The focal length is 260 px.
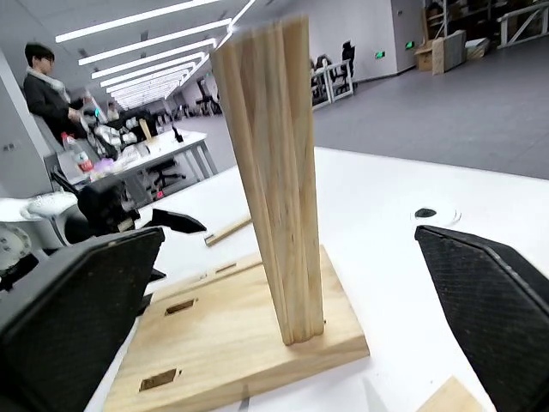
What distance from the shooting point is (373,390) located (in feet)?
0.639

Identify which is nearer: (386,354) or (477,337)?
(477,337)

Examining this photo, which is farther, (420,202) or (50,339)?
(420,202)

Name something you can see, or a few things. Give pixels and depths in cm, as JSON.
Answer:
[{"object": "standing leg", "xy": [275, 172], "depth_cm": 13.2}]

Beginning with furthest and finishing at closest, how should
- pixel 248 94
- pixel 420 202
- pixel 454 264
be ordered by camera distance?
pixel 420 202
pixel 248 94
pixel 454 264

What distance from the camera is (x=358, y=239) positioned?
354 millimetres

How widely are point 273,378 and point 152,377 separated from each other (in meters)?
0.117

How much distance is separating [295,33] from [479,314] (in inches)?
4.53

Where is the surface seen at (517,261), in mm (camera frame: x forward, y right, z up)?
(60, 54, -10)

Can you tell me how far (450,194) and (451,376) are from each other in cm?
26.3

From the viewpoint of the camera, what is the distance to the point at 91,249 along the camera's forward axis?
0.208 feet

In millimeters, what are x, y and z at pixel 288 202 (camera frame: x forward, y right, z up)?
(141, 2, 9)

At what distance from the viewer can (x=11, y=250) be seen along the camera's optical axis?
310 mm

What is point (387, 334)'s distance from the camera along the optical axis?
0.747 feet

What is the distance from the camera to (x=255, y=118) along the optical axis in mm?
118

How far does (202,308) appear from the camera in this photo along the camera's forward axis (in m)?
0.301

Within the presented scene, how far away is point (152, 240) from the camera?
0.087 metres

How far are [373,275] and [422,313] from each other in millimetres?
66
